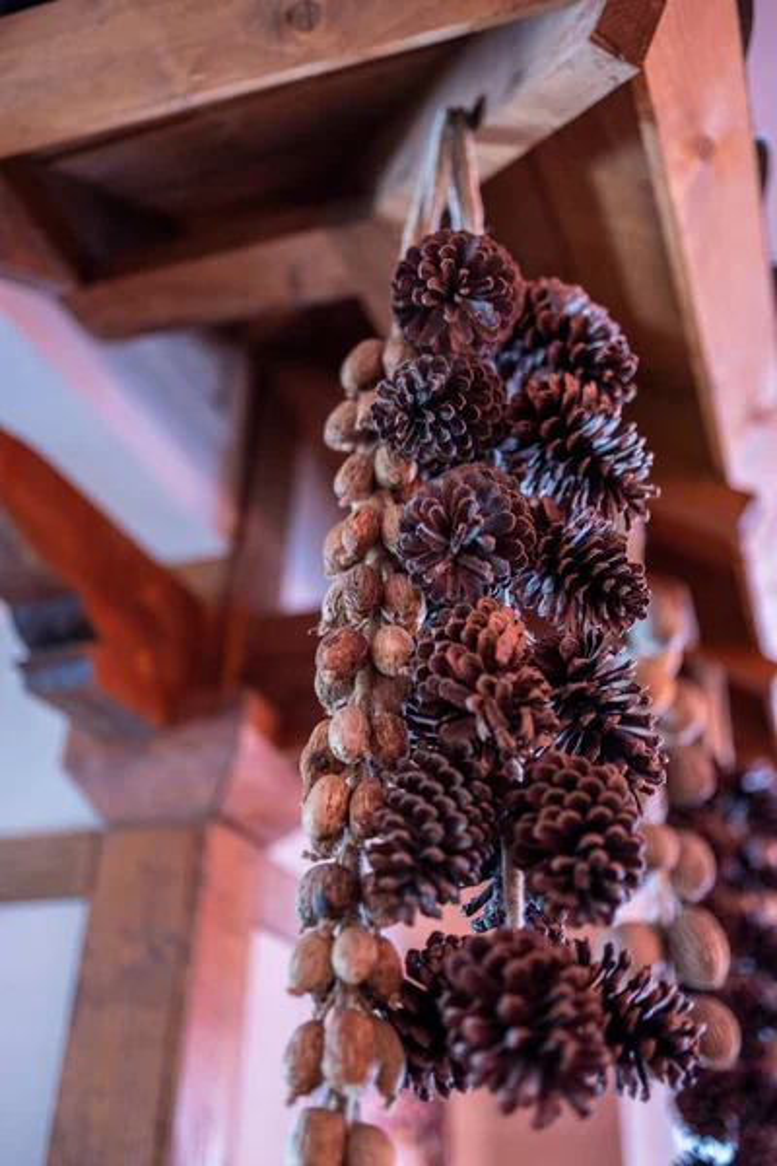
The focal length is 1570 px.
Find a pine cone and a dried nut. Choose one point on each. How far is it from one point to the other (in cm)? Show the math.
Pine cone: pixel (525, 1023), depth ≈ 54.3 cm
Dried nut: pixel (348, 1050), depth ≈ 56.3 cm
Offset in the image plane ≈ 6.4 cm
Depth offset = 56.3 - 54.3 = 2.0 cm
Straight-line distance = √(offset in the image plane² + depth offset²) = √(6.4² + 2.0²) = 6.7 cm
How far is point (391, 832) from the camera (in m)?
0.574
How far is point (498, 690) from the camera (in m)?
0.592
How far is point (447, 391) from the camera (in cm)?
67.8
